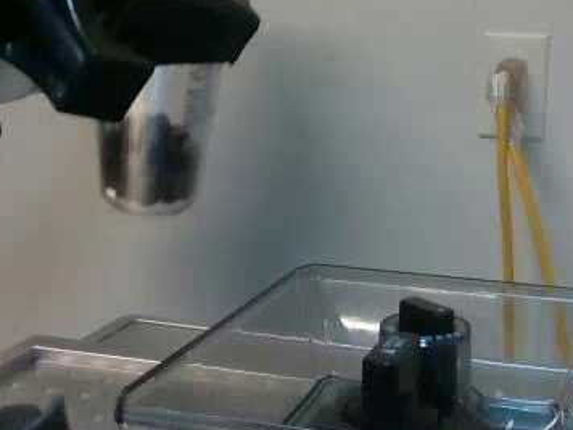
Q1. What's the distance to pixel (243, 255) from the camera position?
A1. 1319 mm.

Q2. The dark grinder knob at (411, 361) is how far from the socket at (514, 87)?
A2. 826 mm.

Q3. If you stretched a string from pixel (264, 298) straight to pixel (470, 8), how long would it be?
A3. 823 mm.

